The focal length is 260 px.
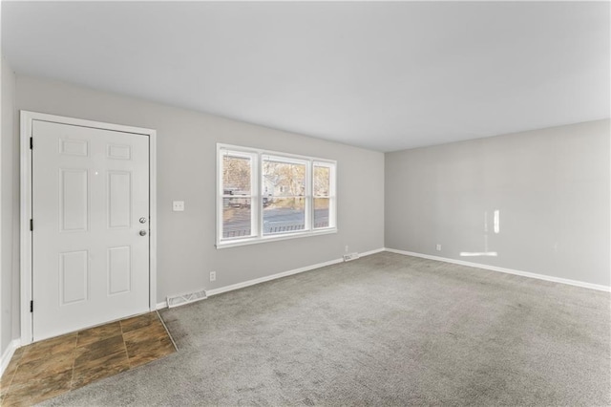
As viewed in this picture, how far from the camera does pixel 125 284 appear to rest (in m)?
2.95

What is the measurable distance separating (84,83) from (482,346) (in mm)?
4682

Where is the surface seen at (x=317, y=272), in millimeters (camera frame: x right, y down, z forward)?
(219, 1270, 4684)

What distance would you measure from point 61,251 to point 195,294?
4.88 ft

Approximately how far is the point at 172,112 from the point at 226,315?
262cm

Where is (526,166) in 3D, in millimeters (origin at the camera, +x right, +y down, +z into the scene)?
(3886, -646, 4488)

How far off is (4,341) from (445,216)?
21.5 ft

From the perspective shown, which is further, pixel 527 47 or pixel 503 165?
pixel 503 165

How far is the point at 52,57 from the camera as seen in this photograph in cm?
215

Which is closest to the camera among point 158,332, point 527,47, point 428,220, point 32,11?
point 32,11

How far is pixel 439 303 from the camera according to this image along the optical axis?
3352 mm

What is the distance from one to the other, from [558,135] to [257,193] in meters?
5.01

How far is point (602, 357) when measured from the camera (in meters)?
2.21

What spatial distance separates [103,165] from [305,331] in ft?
9.25

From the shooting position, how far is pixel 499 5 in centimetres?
156

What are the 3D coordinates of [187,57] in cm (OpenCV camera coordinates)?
(-99, -122, 214)

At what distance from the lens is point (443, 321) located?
2.86m

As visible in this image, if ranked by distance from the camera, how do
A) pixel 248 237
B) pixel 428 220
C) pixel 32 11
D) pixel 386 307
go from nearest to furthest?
pixel 32 11, pixel 386 307, pixel 248 237, pixel 428 220

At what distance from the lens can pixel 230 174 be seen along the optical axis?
3.88 metres

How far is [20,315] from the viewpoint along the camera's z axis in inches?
93.9

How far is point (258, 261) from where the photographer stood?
412 cm

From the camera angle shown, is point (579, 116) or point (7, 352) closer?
point (7, 352)
